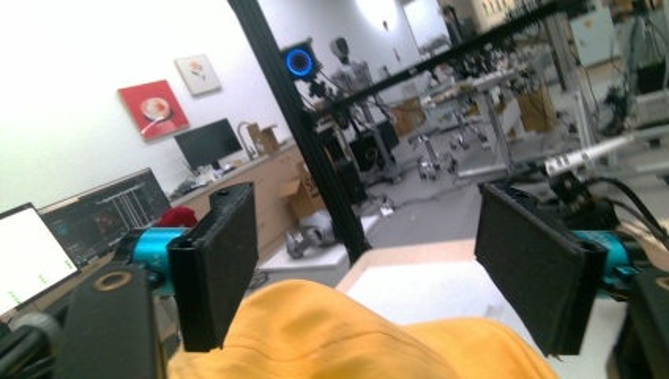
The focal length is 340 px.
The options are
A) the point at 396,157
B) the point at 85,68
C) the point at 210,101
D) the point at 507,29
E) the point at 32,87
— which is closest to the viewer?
the point at 507,29

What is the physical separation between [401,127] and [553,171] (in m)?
4.458

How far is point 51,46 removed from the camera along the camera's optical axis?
2.816m

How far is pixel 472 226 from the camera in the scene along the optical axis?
2102mm

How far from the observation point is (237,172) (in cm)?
322.0

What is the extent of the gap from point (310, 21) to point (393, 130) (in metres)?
2.097

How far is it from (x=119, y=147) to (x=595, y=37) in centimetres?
515.6

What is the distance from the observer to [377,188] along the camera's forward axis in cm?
378.3

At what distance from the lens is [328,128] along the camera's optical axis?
3939mm

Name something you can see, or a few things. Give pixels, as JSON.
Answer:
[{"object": "hat", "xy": [355, 335]}]

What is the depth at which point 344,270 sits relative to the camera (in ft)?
7.628

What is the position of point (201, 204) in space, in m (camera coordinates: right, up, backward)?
(-1.135, -0.130, -2.900)

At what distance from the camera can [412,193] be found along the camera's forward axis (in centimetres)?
315.0

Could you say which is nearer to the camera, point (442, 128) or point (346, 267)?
point (346, 267)

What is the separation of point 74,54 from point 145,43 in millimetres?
656

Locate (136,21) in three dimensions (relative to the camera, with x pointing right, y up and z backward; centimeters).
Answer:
(-197.2, 166.6, -337.1)

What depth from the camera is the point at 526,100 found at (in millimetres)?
2990

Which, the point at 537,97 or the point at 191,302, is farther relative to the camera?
the point at 537,97
